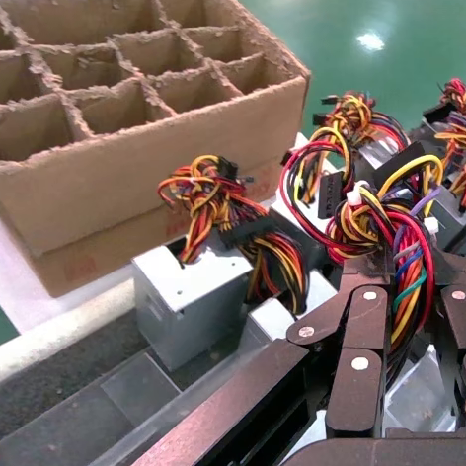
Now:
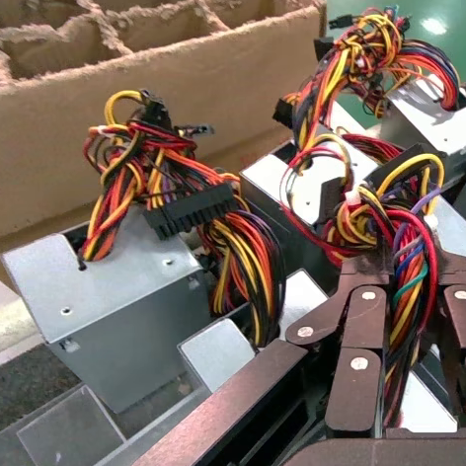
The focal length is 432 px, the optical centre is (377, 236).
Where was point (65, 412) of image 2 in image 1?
[132, 372]
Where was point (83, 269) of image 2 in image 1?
[183, 267]
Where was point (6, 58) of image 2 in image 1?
[80, 113]
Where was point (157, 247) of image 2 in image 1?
[224, 254]
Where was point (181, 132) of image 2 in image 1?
[238, 181]
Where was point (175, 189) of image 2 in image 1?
[238, 218]
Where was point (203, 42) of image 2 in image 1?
[227, 106]
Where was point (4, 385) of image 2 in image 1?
[84, 353]
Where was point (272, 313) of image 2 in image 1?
[303, 295]
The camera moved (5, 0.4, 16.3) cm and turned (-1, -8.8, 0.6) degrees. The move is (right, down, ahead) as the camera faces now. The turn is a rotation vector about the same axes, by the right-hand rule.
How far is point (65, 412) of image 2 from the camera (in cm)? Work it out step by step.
Match in image 1: (132, 372)
Lens distortion: small
Without the rotation = (132, 372) rotated by (1, 8.8, -0.6) degrees = (215, 357)
Disparity in x = 215 - 65 = 150 px
Pixels from centre = 215 - 377 = -162 px
Depth = (focal length * move right - pixels from centre * move ahead) / disparity = (432 * 5 - (-162) * 16.3) / 150 = (2160 - (-2640.6)) / 150 = 4800.6 / 150 = 32.0 cm
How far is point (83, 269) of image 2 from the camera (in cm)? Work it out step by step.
Match in image 1: (183, 267)
Lens distortion: small
Without the rotation = (183, 267) rotated by (1, 8.8, -0.6) degrees = (259, 260)
Disparity in x = 259 - 83 = 176 px
Pixels from centre = 259 - 377 = -118 px
Depth = (focal length * move right - pixels from centre * move ahead) / disparity = (432 * 5 - (-118) * 16.3) / 176 = (2160 - (-1923.4)) / 176 = 4083.4 / 176 = 23.2 cm
